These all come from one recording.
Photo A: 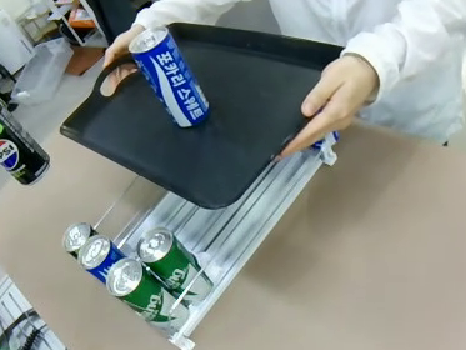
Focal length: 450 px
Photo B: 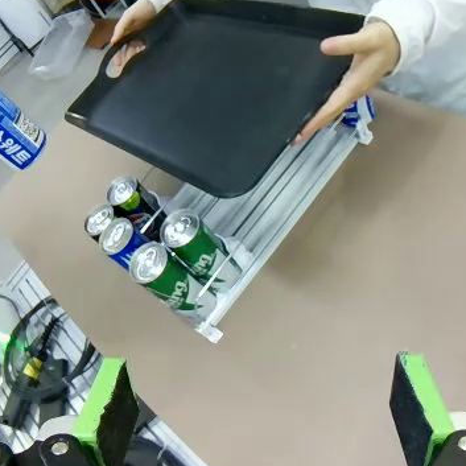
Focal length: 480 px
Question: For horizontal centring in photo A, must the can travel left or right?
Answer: right

